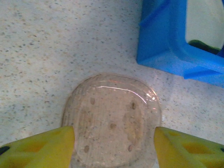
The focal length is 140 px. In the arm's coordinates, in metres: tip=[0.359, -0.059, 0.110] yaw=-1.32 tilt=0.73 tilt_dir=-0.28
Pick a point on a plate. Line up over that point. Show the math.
Plate: pixel (112, 122)
Spot straight below the gripper: (84, 118)
Offset right in the image ≈ 0.040 m
Offset up in the image ≈ -0.007 m
Image right, in the arm's axes = (cos(yaw), sin(yaw)) = (cos(-1.32), sin(-1.32)) = (0.248, -0.969)
Image up, in the arm's axes = (-sin(yaw), cos(yaw)) = (0.969, 0.248)
Move = offset right × image right + offset up × image up = 0.040 × (0.248, -0.969) + (-0.007) × (0.969, 0.248) = (0.003, -0.040) m
Target = tip + move = (0.359, -0.059) + (0.003, -0.040) = (0.362, -0.099) m
Distance to move = √(0.003² + (-0.040)²) = 0.040 m
Lined up before the move (within 0.02 m)? 0.040 ≥ 0.02, so no
